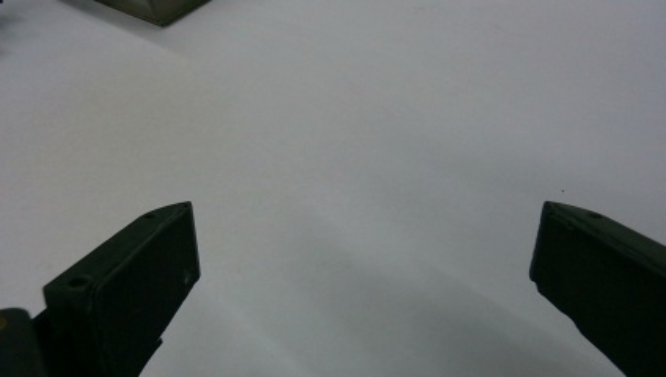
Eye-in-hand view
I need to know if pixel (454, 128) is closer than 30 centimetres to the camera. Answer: Yes
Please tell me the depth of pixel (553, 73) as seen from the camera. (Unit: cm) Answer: Roughly 19.5 centimetres
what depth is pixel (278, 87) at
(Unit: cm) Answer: Roughly 21.8 centimetres
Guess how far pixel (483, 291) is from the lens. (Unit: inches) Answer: Roughly 5.0 inches
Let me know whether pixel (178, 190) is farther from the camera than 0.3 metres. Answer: No
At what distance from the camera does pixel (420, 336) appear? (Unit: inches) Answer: Roughly 4.7 inches
